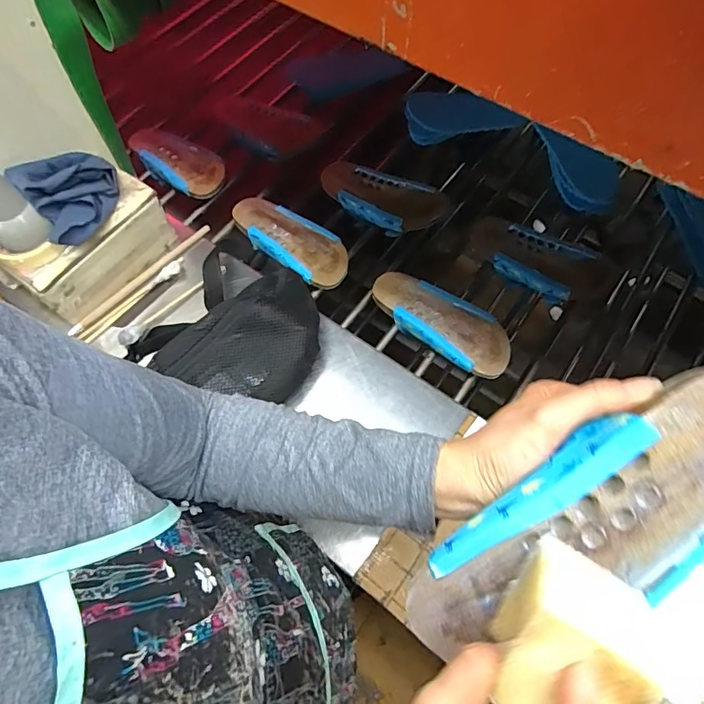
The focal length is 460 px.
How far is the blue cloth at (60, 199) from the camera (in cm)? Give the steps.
Edges: (4, 175), (117, 175)
True size: about 13.6 cm
Size in the image = 117 - 4 = 113 px
Distance = focal length * true size / size in the image = 460 * 13.6 / 113 = 55.4 cm
